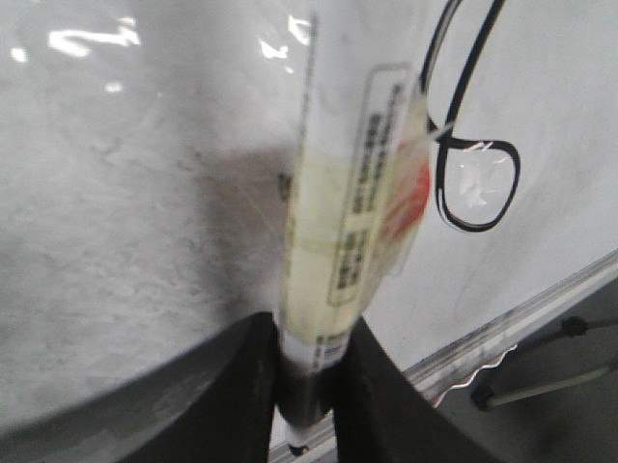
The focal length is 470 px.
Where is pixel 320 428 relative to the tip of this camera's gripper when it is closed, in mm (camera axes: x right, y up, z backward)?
(3, -30, -23)

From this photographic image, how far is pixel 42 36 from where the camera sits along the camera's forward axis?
6.2 cm

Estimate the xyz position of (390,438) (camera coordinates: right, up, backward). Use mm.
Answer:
(11, -32, -67)

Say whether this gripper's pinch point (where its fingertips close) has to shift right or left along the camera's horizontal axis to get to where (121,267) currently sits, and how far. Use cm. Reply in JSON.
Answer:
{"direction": "left", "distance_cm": 3.2}

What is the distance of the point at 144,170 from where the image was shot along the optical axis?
77mm

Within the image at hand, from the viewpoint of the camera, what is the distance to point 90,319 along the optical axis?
0.08 meters

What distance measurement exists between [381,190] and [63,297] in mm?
54

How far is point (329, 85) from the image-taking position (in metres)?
0.06

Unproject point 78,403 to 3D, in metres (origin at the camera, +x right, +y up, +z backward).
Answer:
(-0.042, -0.035, -0.088)

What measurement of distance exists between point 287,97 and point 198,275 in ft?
0.12

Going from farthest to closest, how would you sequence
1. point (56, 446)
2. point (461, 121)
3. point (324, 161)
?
point (461, 121), point (56, 446), point (324, 161)

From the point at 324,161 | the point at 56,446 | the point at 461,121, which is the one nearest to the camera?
the point at 324,161

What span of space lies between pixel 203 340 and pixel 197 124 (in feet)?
0.15

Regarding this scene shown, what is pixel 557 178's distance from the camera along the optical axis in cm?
19.3

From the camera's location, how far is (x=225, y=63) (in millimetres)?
79

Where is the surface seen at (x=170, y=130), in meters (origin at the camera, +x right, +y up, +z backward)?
(-0.023, 0.013, -0.077)

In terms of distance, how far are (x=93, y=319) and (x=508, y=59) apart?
11.7 cm

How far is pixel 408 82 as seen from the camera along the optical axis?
6.5cm

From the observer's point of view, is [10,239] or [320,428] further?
[320,428]

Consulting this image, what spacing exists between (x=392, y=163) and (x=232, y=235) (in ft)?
0.12

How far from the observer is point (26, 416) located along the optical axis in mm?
82

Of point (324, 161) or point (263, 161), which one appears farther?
point (263, 161)

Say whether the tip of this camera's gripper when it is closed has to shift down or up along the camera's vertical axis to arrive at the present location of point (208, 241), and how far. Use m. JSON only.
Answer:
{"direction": "up", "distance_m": 0.027}

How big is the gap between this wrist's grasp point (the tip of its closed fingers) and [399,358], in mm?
68

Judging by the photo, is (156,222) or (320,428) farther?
(320,428)

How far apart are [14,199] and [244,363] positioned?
0.05 m

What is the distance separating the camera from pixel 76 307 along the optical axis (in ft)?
0.26
